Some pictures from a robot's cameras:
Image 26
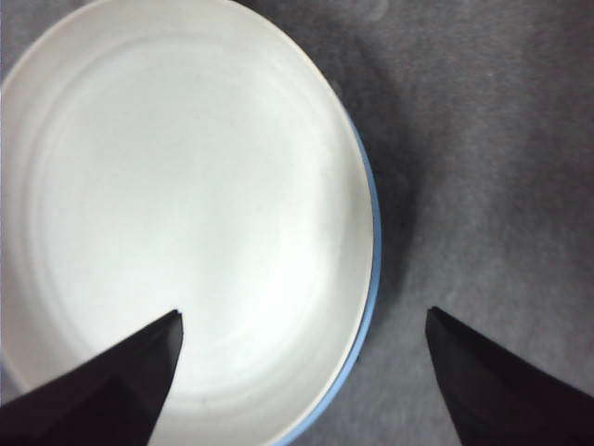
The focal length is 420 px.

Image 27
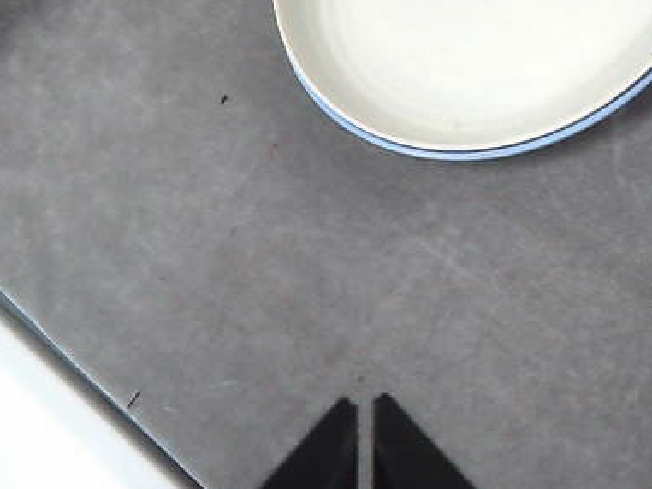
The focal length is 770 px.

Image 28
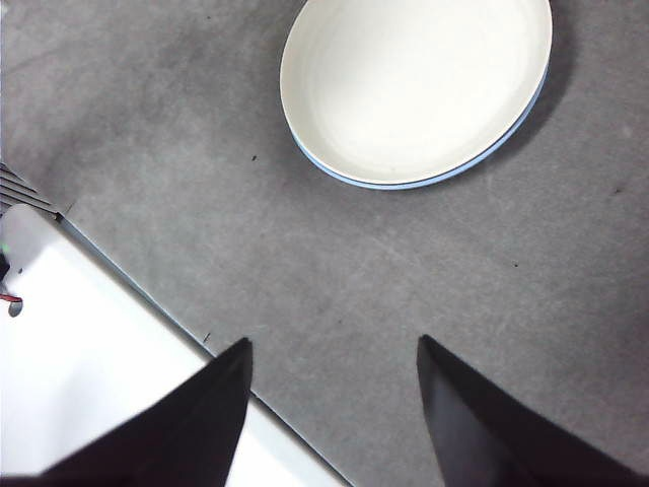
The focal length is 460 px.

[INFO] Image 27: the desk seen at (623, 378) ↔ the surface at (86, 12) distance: 14 inches
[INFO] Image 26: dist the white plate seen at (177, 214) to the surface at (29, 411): 6 inches
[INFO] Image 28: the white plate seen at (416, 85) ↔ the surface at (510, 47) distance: 3 inches
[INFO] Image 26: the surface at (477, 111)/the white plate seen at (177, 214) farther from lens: The white plate seen at (177, 214)
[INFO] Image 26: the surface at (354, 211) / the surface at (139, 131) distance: 5 inches
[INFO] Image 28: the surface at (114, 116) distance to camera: 19 inches
